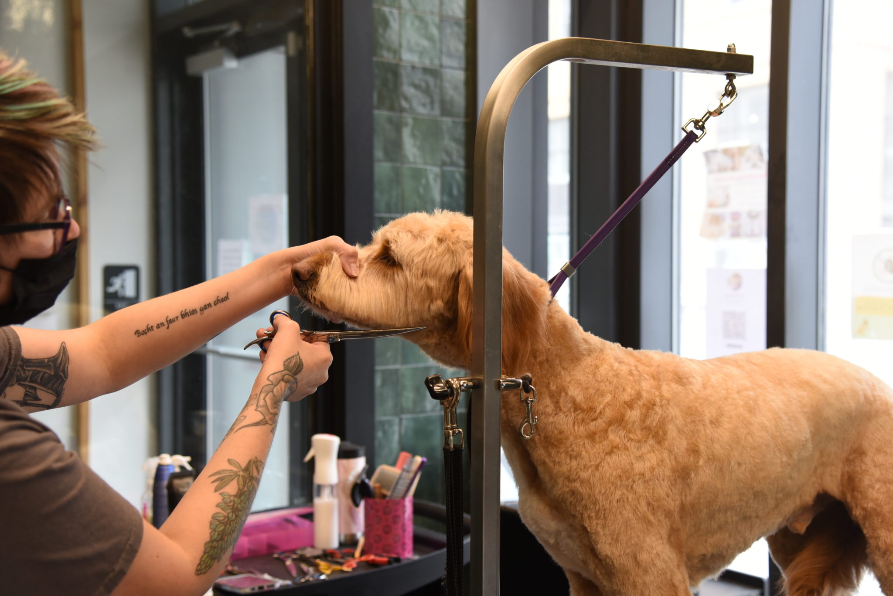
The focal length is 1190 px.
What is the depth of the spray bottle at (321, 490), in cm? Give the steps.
Opposite edges: (322, 433), (321, 548)
Actual size ≈ 24.1 cm
Size in pixels = √((322 - 321)² + (548 - 433)²) = 115 px
Depth = focal length · actual size / size in pixels = 1190 · 24.1 / 115 = 249.4 cm
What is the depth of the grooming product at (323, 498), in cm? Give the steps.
Opposite edges: (321, 433), (321, 549)
Actual size ≈ 24.2 cm
Size in pixels = 549 - 433 = 116 px
Depth = focal length · actual size / size in pixels = 1190 · 24.2 / 116 = 248.3 cm
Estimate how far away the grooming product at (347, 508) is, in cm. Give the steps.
Opposite edges: (351, 442), (351, 543)
Actual size ≈ 21.6 cm
Size in pixels = 543 - 442 = 101 px
Depth = focal length · actual size / size in pixels = 1190 · 21.6 / 101 = 254.5 cm
